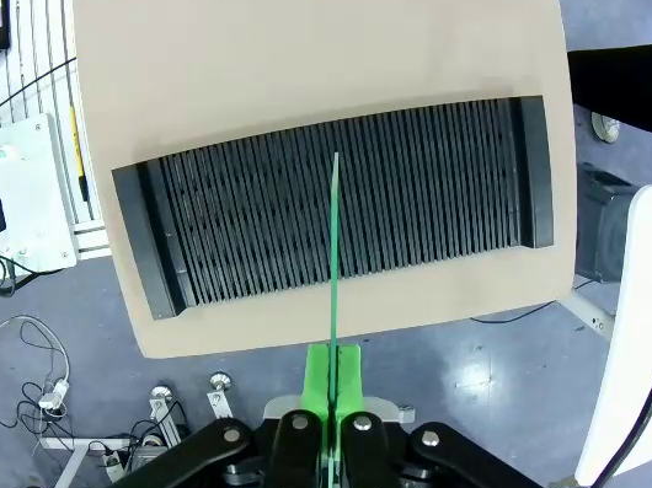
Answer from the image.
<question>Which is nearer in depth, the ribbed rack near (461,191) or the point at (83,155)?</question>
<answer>the ribbed rack near (461,191)</answer>
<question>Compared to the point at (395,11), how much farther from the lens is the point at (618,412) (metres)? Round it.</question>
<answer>0.19 m</answer>
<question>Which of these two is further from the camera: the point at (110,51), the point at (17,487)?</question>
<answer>the point at (17,487)</answer>
